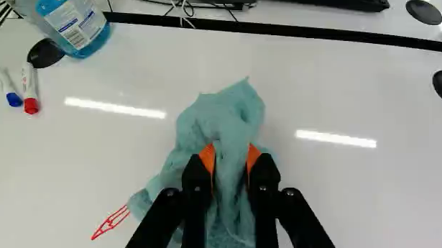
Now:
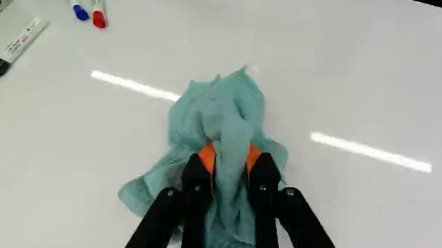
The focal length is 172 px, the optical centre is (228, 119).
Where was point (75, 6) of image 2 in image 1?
[7, 95]
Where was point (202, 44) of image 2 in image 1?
[131, 119]
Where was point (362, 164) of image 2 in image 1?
hidden
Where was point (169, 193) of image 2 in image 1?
on the gripper
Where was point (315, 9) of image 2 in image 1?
[237, 66]
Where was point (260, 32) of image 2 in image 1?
[186, 99]
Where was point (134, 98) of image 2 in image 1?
[67, 189]
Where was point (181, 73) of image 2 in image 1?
[110, 155]
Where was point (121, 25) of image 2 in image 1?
[53, 108]
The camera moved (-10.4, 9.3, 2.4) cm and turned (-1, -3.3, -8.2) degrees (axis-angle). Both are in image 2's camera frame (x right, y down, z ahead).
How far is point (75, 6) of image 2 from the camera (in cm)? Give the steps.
In image 1: (7, 95)
Lens distortion: too large to triangulate
Depth ~ 29.4 cm
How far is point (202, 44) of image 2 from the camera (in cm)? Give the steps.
In image 1: (131, 119)
Lens distortion: small
Corrected for the turn = (131, 119) rotated by (1, 3.3, 8.2) degrees = (145, 103)
Parallax in y = 103 - 44 = 59 px
Pixels from centre = 103 - 119 = -16 px
Depth = (focal length * move down - pixels from centre * move ahead) / parallax = (172 * 9.3 - (-16) * 2.4) / 59 = (1599.6 - (-38.4)) / 59 = 1638 / 59 = 27.8 cm
